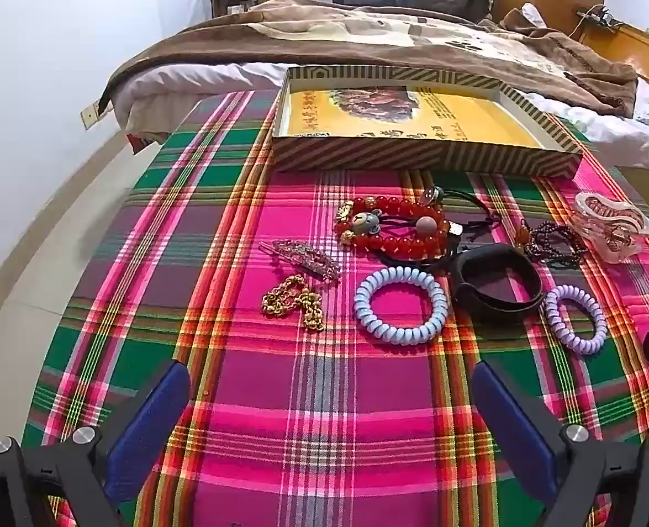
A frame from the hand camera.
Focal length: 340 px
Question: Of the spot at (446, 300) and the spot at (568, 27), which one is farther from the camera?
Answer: the spot at (568, 27)

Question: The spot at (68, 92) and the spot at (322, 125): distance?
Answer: approximately 54.0 inches

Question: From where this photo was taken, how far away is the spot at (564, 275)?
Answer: approximately 8.2 inches

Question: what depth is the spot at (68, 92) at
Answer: approximately 38.8 inches

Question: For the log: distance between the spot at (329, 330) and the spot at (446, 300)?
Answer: approximately 2.8 inches

